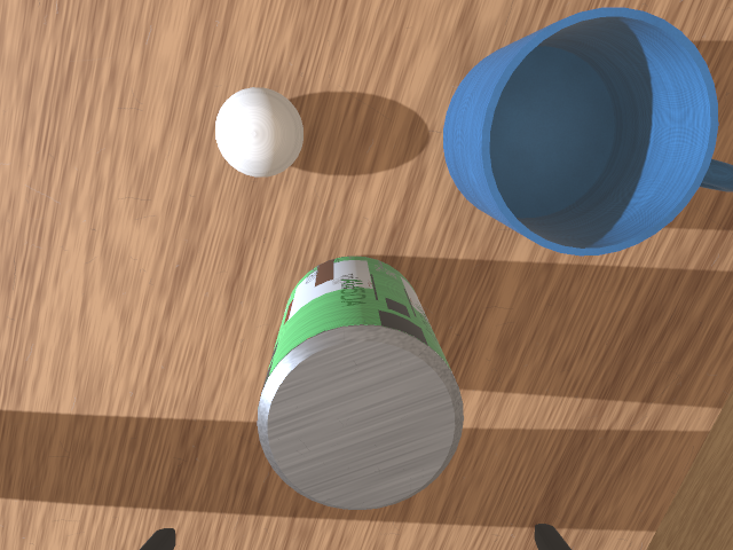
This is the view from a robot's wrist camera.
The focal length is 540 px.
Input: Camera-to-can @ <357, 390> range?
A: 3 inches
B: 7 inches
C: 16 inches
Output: B
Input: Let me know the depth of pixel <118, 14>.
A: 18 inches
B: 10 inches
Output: B
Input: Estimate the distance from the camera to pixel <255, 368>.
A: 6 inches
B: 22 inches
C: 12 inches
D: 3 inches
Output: C
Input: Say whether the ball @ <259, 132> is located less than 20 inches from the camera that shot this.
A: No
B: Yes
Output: B
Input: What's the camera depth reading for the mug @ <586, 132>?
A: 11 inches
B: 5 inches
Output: A
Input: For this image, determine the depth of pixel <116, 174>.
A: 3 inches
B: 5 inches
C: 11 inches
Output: C
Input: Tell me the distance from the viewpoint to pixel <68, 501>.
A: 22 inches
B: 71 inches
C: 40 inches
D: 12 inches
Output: D
